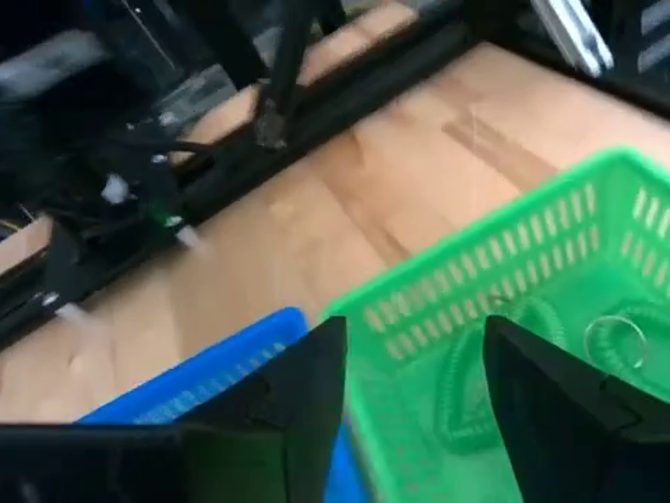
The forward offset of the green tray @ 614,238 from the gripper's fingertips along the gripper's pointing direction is 11 centimeters.
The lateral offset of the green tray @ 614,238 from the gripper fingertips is 10 centimeters to the right.
